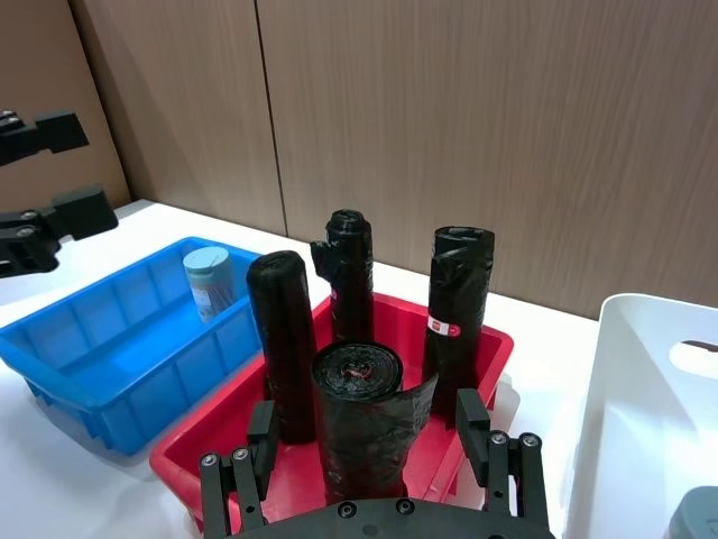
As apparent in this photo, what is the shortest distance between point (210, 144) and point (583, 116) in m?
0.546

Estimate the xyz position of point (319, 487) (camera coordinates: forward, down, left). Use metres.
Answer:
(0.336, 0.166, 0.029)

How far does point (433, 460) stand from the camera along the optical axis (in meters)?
0.353

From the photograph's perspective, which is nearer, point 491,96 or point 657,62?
point 657,62

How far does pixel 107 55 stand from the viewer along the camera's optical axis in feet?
2.433

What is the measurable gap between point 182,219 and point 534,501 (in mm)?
788

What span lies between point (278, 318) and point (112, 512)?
7.85 inches

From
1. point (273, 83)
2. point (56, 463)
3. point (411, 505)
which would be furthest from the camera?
point (273, 83)

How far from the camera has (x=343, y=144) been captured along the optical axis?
0.581 meters

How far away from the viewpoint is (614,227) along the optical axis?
1.470 ft

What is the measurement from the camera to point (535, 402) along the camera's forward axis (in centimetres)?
40.3

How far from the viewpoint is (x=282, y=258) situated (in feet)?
1.001

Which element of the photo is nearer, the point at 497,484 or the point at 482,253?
the point at 497,484

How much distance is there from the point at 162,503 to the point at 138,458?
0.168 feet

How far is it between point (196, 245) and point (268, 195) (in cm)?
17.8

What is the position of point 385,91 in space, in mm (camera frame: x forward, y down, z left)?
(516, -209, -33)

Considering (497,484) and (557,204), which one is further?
(557,204)

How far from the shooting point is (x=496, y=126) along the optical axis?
1.528 feet

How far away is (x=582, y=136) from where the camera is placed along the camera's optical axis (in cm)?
42.6

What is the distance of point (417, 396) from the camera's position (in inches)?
7.86

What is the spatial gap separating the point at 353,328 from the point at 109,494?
0.236m

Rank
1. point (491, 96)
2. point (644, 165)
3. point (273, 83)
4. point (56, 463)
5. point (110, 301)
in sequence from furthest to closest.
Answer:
point (273, 83), point (110, 301), point (491, 96), point (644, 165), point (56, 463)

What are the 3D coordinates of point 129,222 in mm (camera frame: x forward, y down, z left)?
(792, -85, 410)
